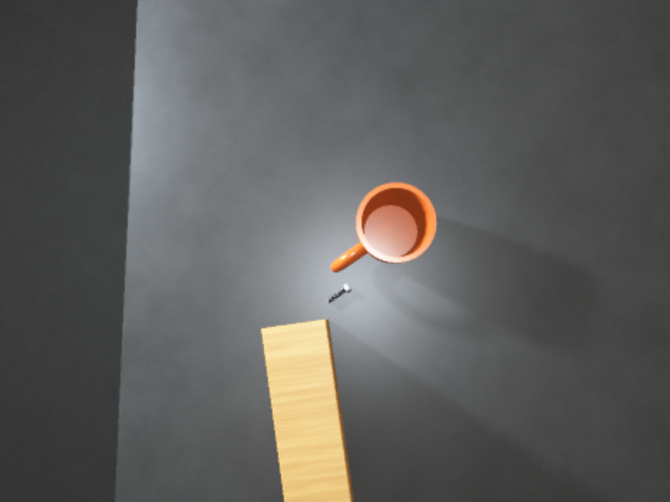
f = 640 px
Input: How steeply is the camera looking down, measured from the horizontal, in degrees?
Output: Around 84 deg
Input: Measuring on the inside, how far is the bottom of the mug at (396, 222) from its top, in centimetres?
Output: Around 6.3 centimeters
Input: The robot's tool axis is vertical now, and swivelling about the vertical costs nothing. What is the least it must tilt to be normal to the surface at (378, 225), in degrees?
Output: Around 0 deg
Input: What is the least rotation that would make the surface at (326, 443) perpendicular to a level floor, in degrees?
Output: Around 90 deg
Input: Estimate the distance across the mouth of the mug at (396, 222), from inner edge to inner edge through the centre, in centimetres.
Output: Around 6.3 centimeters
